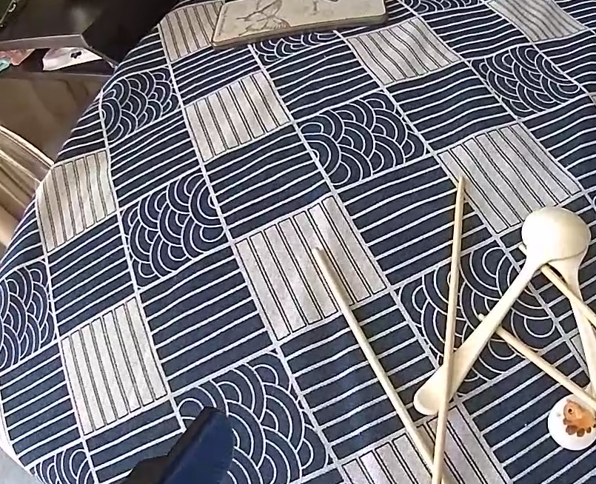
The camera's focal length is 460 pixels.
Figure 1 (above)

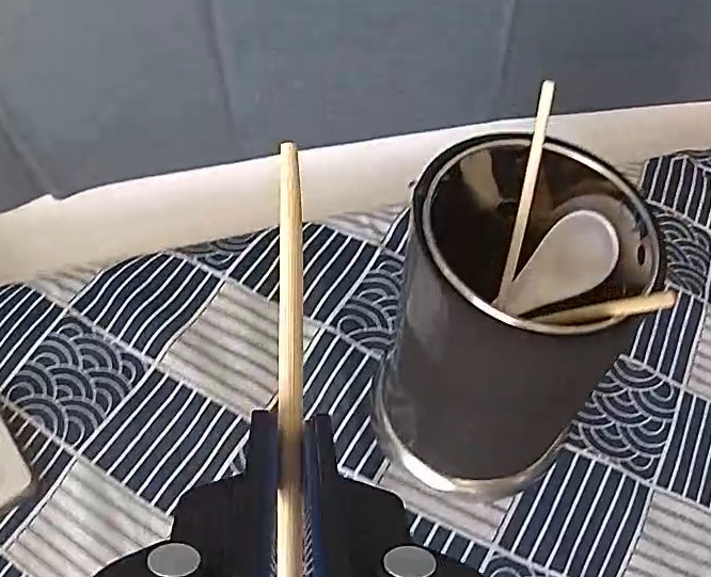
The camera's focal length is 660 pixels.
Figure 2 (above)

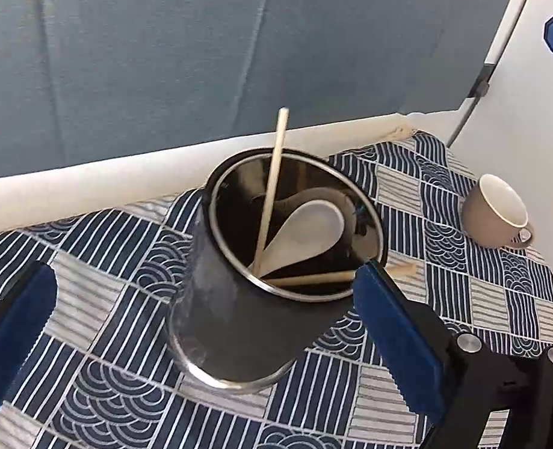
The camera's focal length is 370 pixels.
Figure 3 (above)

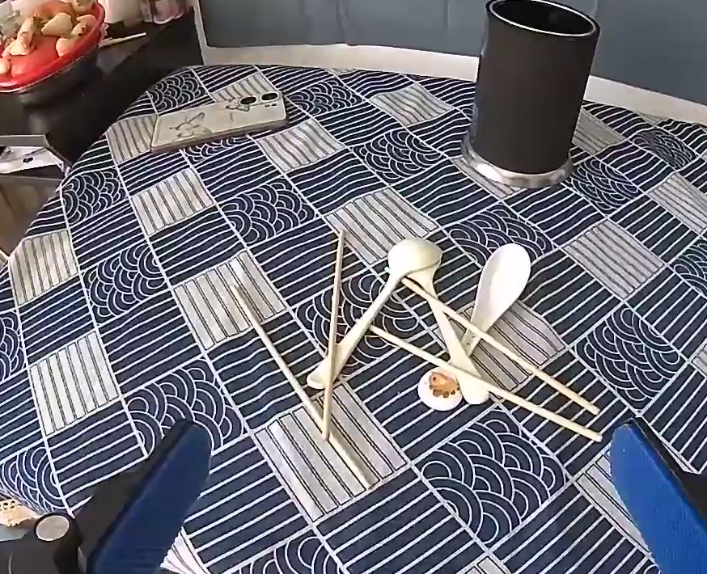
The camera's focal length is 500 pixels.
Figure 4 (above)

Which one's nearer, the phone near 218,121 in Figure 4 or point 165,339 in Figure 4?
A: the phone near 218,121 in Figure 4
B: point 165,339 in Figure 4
B
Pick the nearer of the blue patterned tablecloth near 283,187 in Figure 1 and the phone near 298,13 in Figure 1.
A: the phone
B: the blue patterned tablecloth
B
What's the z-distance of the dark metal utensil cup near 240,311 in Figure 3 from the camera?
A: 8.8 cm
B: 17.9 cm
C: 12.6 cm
B
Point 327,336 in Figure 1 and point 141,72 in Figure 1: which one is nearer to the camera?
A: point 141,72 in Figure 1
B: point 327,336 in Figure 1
B
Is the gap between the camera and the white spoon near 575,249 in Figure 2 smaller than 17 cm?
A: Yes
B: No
B
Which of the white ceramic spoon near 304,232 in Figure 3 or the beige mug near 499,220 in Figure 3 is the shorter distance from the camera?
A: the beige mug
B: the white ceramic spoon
B
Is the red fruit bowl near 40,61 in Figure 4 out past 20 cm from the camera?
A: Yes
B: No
A
